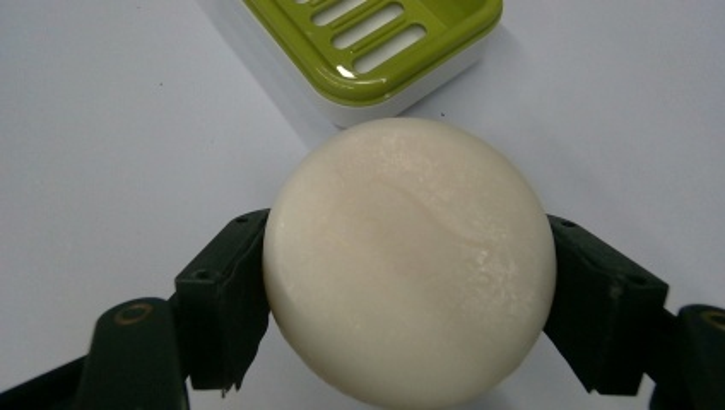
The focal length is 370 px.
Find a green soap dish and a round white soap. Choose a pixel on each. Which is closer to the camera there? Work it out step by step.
Green soap dish: pixel (373, 50), depth ≈ 17.3 cm
Round white soap: pixel (411, 263), depth ≈ 7.1 cm
Compare the depths: 7.1 < 17.3
Closer: round white soap
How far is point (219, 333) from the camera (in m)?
0.064
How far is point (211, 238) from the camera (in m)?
0.160
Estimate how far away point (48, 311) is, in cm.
15.3
